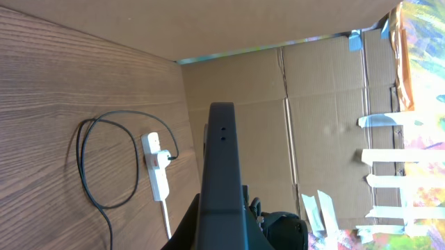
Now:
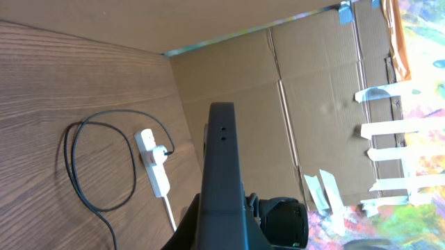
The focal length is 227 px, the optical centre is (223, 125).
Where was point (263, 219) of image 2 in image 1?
[265, 230]
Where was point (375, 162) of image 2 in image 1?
[373, 189]
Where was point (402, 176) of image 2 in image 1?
[399, 205]
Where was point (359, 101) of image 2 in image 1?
[362, 126]
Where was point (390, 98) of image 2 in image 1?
[392, 127]
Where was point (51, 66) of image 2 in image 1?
[74, 63]
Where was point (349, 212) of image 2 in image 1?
[343, 237]
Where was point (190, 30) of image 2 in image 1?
[205, 42]
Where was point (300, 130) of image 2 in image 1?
[302, 149]
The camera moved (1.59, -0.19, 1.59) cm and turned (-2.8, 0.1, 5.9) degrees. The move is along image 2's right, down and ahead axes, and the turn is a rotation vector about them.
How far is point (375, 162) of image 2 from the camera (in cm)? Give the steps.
Same point in image 1: (373, 189)
Lens distortion: small
With the camera's turn undone = (373, 189) rotated by (2.8, -0.1, -5.9) degrees = (376, 162)
Disparity in x = 376 - 375 = 1 px, too small to triangulate
Depth by eye ≈ 91.6 cm
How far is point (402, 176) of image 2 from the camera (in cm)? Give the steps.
Same point in image 1: (399, 205)
Lens distortion: small
With the camera's turn undone = (399, 205) rotated by (2.8, -0.1, -5.9) degrees = (403, 175)
Disparity in x = 403 - 402 = 1 px, too small to triangulate
Depth by eye ≈ 90.9 cm
